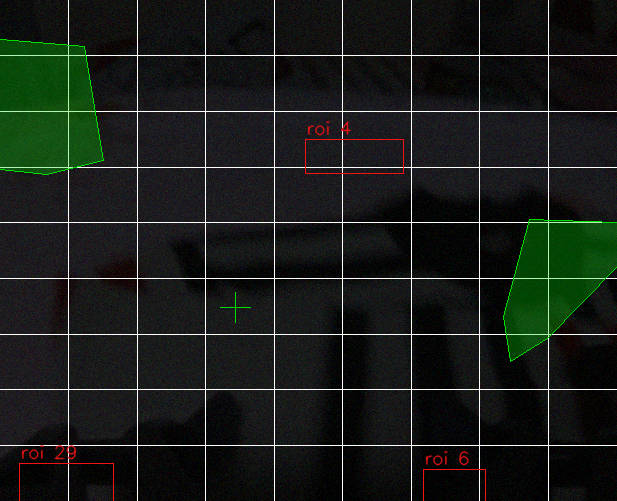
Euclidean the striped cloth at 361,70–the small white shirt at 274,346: 1502 mm
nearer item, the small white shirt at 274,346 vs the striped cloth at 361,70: the small white shirt
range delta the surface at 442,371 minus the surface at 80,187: -115 mm
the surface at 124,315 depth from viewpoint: 204 mm
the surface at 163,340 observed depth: 195 mm
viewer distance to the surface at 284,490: 141 mm
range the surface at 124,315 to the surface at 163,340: 26 mm
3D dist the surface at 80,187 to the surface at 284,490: 253 mm
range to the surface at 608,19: 1319 mm
